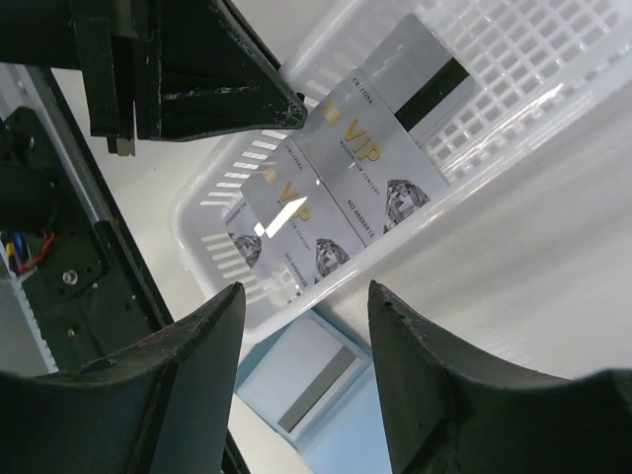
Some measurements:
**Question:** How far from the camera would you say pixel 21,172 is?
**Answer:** 342 mm

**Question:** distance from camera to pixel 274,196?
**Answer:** 245 mm

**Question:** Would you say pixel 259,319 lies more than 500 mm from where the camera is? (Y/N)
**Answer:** N

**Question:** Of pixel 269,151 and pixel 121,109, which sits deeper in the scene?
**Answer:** Pixel 269,151

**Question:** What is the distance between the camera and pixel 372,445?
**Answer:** 281 mm

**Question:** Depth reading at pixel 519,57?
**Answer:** 187 mm

